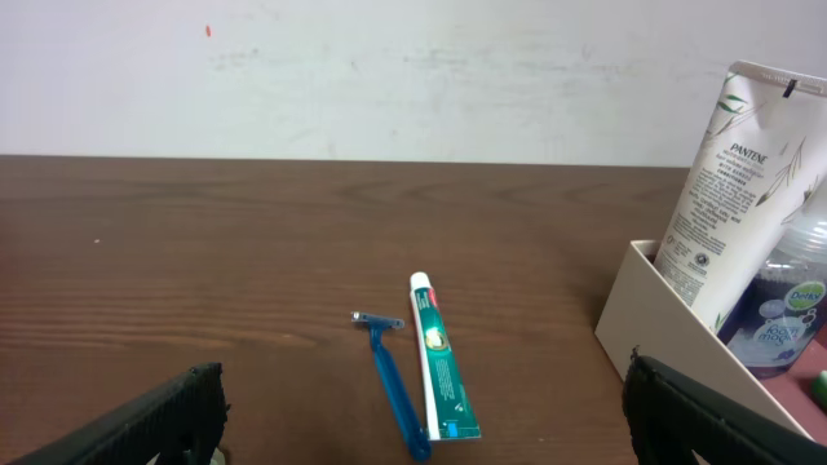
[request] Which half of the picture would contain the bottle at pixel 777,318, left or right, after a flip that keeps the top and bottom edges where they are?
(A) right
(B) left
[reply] B
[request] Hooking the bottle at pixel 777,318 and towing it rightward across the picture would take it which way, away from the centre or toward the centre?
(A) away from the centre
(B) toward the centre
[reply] A
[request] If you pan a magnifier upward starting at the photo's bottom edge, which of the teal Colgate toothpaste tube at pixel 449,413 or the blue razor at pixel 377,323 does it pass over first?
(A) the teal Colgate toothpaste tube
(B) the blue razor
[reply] A
